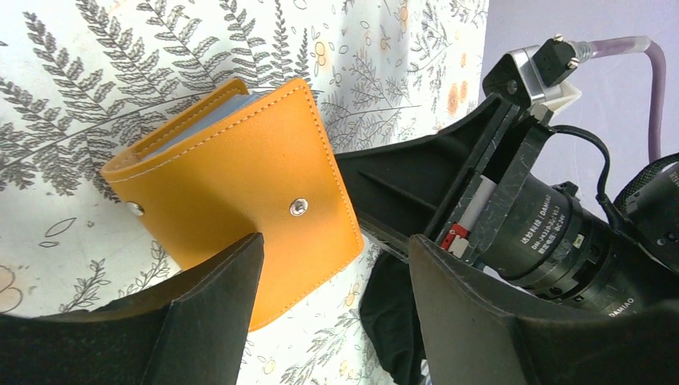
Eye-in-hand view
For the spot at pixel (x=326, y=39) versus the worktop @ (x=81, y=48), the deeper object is the spot at pixel (x=326, y=39).
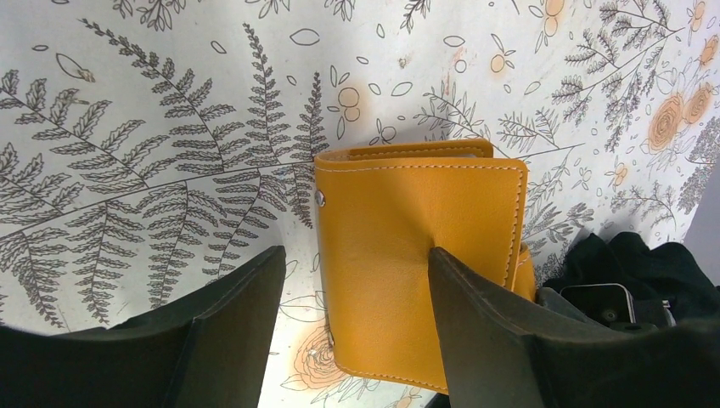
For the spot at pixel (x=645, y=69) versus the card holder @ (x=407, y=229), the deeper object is the spot at pixel (x=645, y=69).
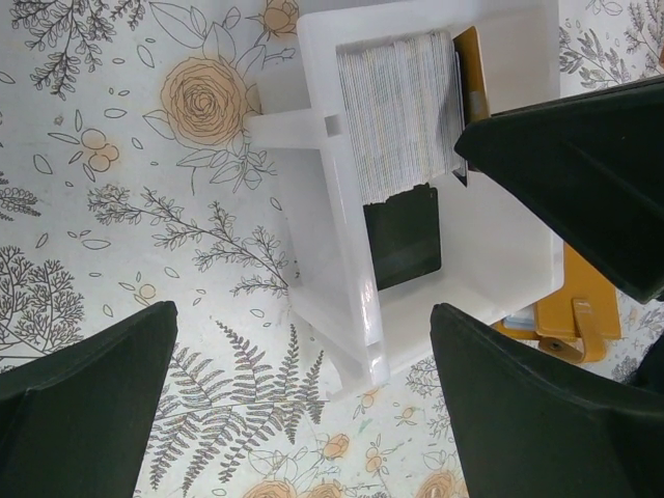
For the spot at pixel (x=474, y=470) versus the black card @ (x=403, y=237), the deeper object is the black card @ (x=403, y=237).
